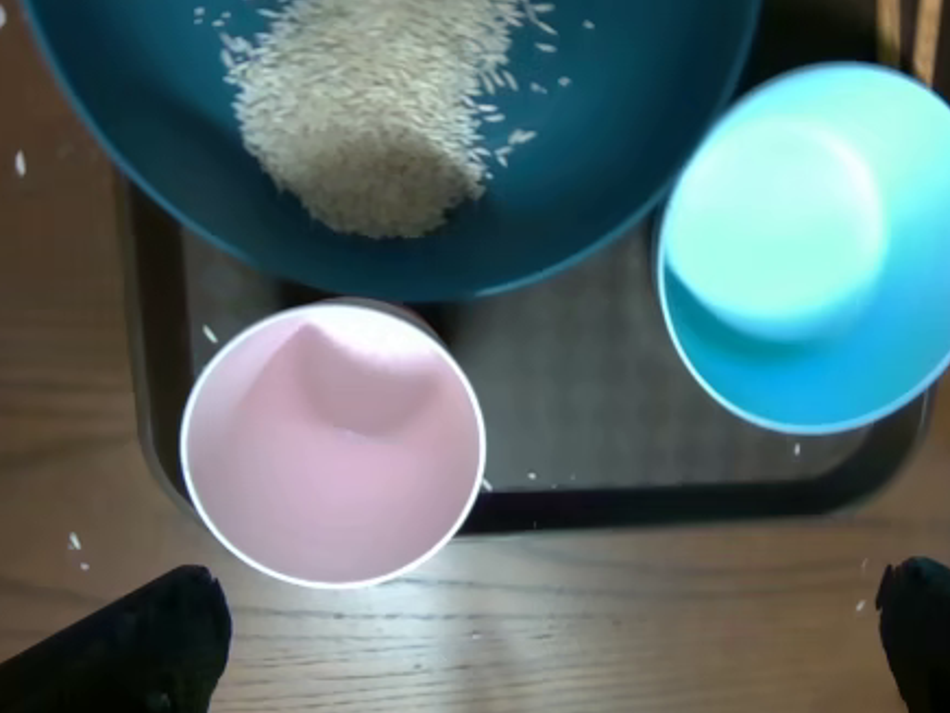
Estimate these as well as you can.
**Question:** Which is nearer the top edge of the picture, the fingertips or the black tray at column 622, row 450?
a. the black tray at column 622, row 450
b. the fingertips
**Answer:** a. the black tray at column 622, row 450

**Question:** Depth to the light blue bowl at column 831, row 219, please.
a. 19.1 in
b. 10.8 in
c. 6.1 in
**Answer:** b. 10.8 in

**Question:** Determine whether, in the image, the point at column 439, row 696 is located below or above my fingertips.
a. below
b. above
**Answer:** a. below

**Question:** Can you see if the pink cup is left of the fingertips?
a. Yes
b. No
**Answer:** a. Yes

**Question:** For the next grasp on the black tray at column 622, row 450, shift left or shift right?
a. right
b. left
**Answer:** a. right

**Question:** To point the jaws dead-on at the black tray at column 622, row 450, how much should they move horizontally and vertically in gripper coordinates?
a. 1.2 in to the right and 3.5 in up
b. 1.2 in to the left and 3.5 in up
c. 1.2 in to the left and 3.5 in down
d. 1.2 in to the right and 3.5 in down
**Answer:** d. 1.2 in to the right and 3.5 in down

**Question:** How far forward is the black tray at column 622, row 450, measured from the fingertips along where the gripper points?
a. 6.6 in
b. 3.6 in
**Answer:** a. 6.6 in

